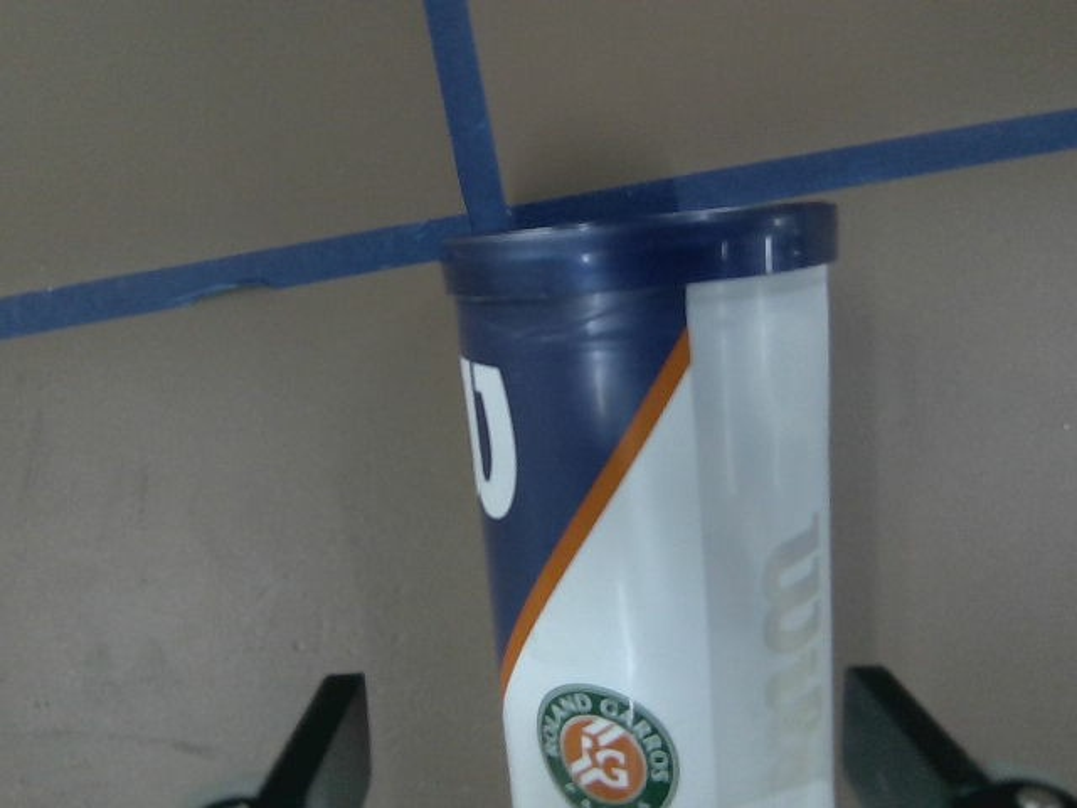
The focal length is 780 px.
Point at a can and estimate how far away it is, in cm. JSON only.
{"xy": [645, 357], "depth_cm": 13.0}
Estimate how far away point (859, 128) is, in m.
0.191
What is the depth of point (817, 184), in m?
0.193
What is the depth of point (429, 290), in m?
0.194
